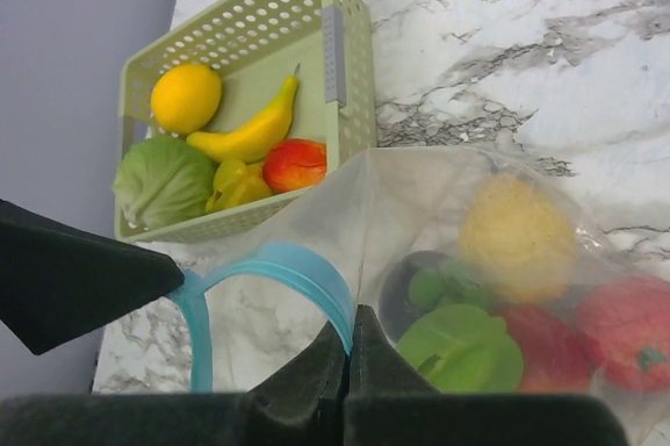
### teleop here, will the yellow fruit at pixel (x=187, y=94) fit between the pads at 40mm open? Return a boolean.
false

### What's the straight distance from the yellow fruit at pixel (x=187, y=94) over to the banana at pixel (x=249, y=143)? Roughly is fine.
~11cm

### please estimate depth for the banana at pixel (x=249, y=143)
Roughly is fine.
~45cm

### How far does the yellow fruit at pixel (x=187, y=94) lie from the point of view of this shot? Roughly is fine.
~48cm

